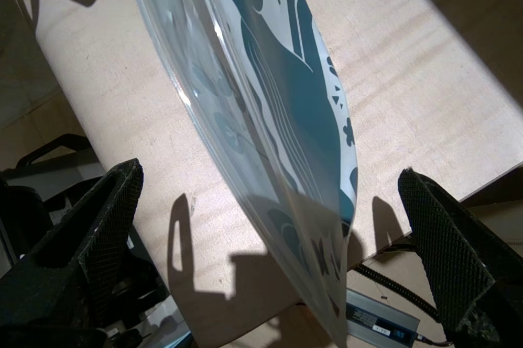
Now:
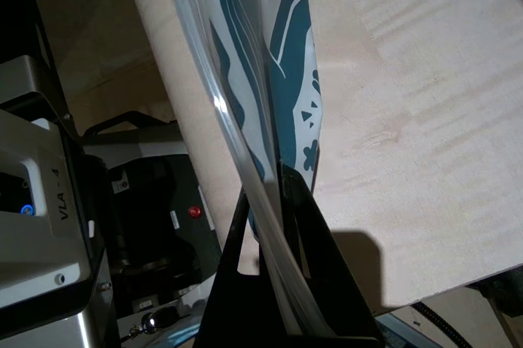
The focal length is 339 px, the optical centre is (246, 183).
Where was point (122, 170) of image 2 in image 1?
[65, 197]
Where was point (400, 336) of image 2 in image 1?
[371, 313]
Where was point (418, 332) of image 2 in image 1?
[386, 305]
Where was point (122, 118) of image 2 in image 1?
[56, 143]
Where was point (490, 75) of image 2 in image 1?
[380, 39]
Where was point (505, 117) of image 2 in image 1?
[400, 77]
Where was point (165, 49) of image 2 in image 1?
[55, 55]
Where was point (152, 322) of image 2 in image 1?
out of view
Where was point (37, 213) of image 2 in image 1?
out of view
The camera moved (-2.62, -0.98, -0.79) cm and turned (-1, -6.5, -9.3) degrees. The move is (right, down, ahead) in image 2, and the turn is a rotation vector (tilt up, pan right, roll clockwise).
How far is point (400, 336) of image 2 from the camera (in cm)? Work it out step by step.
In image 1: (371, 313)
Lens distortion: small
With the camera's turn undone = (371, 313) rotated by (1, 6.5, 9.3) degrees = (392, 334)
Parallax in x = 392 − 400 = -8 px, too small to triangulate
Estimated depth ≈ 84.6 cm
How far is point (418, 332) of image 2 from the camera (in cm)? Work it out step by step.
In image 1: (386, 305)
Lens distortion: small
With the camera's turn undone = (386, 305) rotated by (1, 6.5, 9.3) degrees = (409, 330)
Parallax in x = 409 − 418 = -9 px, too small to triangulate
Estimated depth ≈ 84.4 cm
